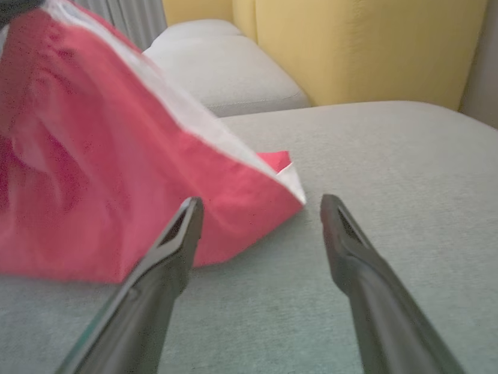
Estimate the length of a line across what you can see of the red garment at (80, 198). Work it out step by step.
True span ≈ 16.2 cm
Edges: (26, 275), (164, 83)
Span in the image = √((164 − 26)² + (275 − 83)²) = 236 px
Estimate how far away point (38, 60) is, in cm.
16.1
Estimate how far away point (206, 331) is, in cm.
17.7
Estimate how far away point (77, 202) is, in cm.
19.5
